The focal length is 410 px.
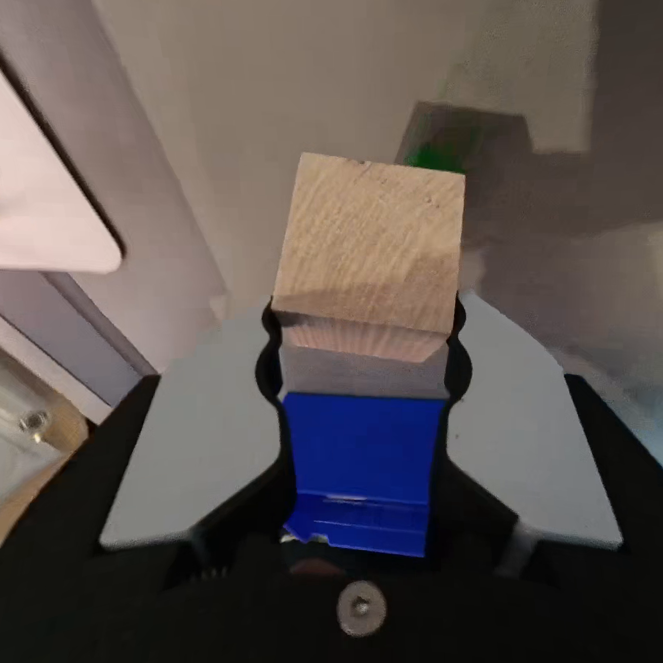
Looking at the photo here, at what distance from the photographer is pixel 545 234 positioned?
0.741 feet

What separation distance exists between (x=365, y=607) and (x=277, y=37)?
0.687 feet

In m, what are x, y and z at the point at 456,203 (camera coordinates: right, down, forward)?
(0.037, -0.038, 0.116)

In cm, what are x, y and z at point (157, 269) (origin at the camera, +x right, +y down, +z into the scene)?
(-12.9, -4.8, 32.1)

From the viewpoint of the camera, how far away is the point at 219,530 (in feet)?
0.216

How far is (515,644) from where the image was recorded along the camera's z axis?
45 millimetres

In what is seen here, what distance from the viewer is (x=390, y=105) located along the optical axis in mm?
190

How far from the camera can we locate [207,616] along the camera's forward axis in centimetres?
5.1

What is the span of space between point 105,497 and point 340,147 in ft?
0.635

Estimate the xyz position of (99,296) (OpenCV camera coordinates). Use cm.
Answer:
(-19.2, -3.1, 36.3)

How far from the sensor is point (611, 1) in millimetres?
142

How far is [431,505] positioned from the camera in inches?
3.05

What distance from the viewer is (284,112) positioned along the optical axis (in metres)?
0.204

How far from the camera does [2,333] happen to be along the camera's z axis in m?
0.446
